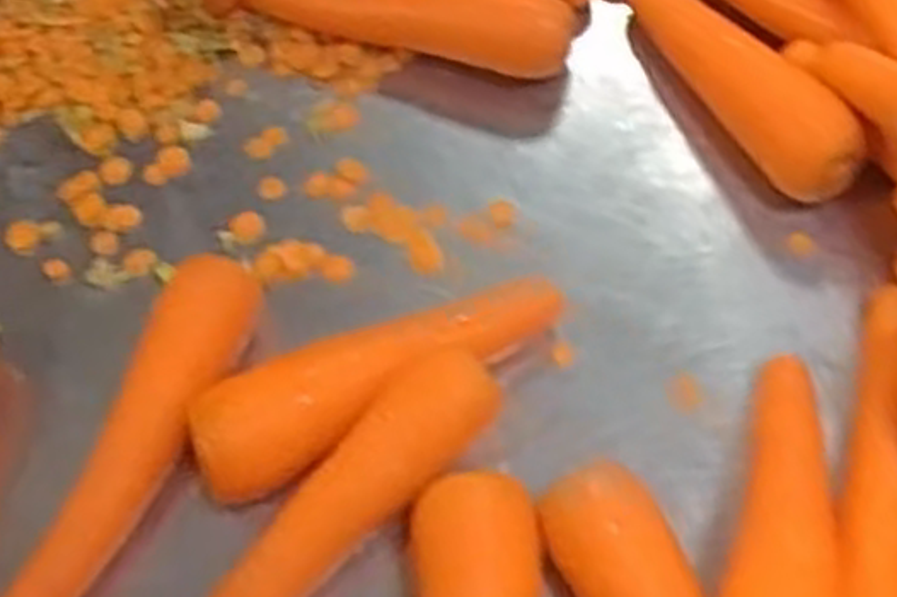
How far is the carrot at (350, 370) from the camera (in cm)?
53.1
